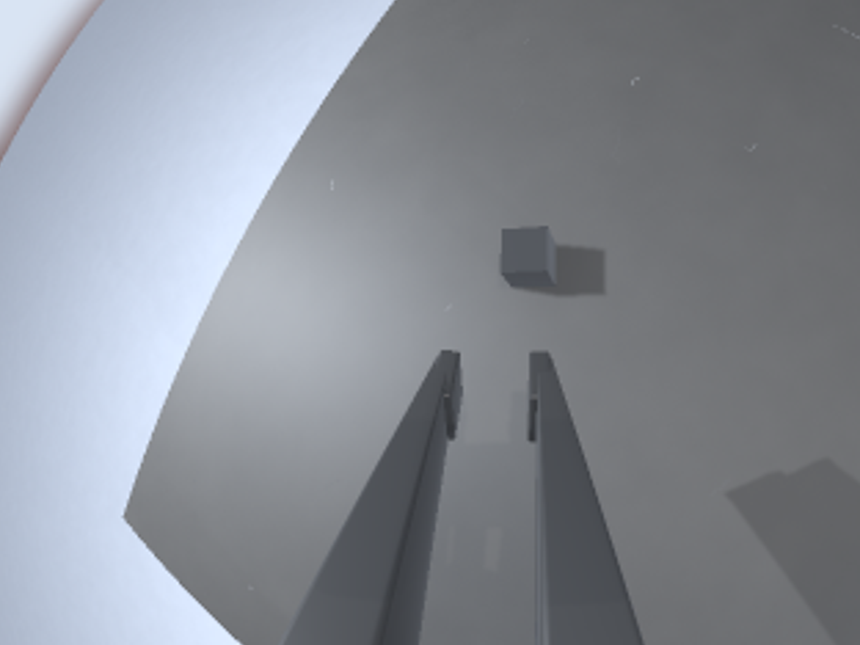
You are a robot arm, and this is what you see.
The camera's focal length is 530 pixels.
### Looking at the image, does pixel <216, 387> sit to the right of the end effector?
No

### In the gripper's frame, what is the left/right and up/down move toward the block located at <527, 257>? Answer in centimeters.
Right: 1.1 cm; up: 0.0 cm

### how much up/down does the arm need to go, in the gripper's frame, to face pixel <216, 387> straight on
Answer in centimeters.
Down: 9.4 cm

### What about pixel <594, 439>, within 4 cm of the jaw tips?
No

